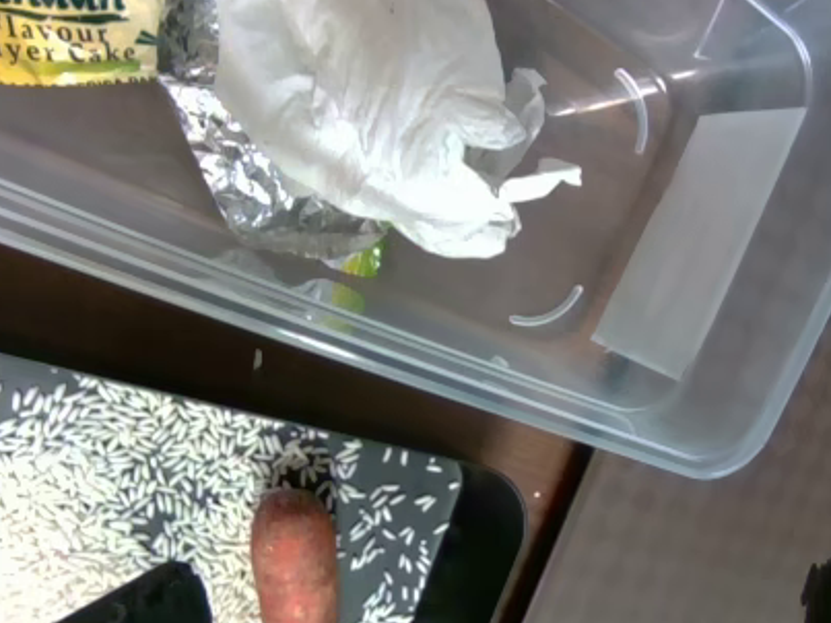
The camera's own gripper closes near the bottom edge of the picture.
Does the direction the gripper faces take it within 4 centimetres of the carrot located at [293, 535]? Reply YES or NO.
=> NO
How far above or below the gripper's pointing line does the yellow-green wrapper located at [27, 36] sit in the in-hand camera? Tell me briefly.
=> Go 7.2 centimetres up.
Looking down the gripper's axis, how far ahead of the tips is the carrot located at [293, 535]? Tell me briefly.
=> About 9.4 centimetres along the axis.
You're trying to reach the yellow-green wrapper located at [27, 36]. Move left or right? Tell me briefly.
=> I'm going with left.
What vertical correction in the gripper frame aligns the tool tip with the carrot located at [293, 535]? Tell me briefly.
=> It's 7.1 centimetres down.
